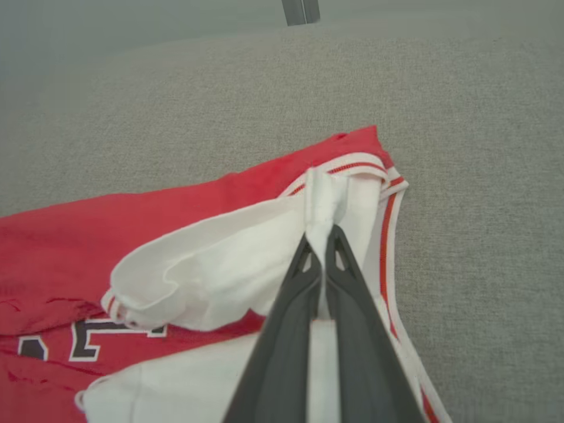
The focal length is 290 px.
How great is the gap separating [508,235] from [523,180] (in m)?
0.04

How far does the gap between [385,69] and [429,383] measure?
226 mm

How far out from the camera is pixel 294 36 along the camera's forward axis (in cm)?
30.0

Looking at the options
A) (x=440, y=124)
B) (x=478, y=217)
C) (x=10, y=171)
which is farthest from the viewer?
(x=10, y=171)

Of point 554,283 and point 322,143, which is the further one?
point 322,143

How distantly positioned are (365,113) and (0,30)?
98.6cm

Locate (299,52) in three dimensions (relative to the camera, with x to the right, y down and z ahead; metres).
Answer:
(0.017, -0.152, 0.275)

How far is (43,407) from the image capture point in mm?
148

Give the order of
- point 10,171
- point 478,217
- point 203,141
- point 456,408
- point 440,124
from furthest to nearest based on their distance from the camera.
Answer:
point 10,171 → point 203,141 → point 440,124 → point 478,217 → point 456,408

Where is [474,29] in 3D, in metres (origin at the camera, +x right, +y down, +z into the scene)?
(0.174, -0.165, 0.239)

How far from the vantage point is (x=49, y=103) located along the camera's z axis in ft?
1.13

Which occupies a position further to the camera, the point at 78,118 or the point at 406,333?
the point at 78,118

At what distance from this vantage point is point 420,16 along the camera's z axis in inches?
10.66

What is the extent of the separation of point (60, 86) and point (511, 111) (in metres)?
0.47

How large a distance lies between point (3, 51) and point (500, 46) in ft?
3.63

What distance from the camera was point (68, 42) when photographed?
0.72 meters

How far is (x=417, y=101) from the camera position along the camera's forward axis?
0.20 meters

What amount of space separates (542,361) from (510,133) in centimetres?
13.6

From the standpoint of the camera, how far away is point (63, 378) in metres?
0.16

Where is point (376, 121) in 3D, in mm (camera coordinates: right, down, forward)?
(68, -65, 202)

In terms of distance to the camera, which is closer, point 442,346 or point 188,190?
point 442,346

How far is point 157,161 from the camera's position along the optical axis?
23.5 centimetres

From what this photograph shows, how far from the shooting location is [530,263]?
0.430 ft
